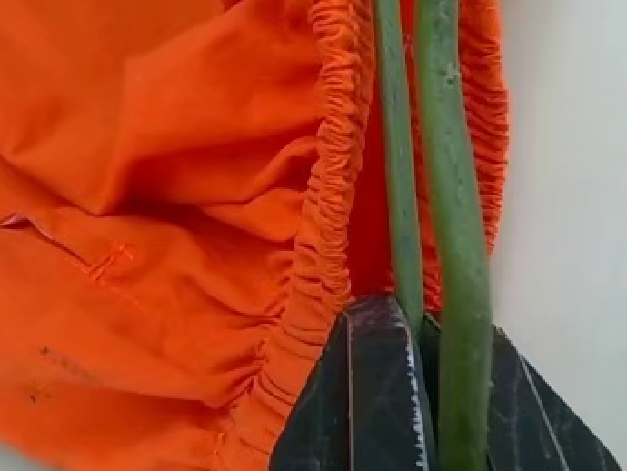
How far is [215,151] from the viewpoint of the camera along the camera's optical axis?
0.127 meters

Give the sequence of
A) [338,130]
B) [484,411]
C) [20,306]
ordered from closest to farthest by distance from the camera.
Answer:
1. [484,411]
2. [338,130]
3. [20,306]

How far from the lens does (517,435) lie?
63 mm

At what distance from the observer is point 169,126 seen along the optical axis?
12.7 centimetres

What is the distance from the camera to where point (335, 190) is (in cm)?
9.7

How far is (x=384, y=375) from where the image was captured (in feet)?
0.226

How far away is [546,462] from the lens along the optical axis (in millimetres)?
61

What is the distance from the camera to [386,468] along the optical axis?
0.059 m

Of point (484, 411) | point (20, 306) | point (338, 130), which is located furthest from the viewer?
point (20, 306)

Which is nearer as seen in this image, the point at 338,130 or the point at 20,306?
the point at 338,130

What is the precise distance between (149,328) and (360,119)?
0.053 m

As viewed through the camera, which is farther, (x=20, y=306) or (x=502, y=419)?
(x=20, y=306)

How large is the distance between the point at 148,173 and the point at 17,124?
0.036m

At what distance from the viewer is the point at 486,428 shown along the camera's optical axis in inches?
2.47

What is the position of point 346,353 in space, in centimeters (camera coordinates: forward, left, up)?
(7.3, -0.3, -1.2)

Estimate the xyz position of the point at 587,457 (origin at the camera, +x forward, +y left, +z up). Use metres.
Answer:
(0.061, -0.024, -0.020)

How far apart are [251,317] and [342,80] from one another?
4.3 centimetres

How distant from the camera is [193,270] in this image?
0.123 m

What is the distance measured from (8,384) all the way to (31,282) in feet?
0.061

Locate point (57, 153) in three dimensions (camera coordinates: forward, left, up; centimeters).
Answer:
(14.2, 4.9, 1.5)

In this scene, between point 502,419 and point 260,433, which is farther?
point 260,433

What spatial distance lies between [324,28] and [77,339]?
0.067 metres
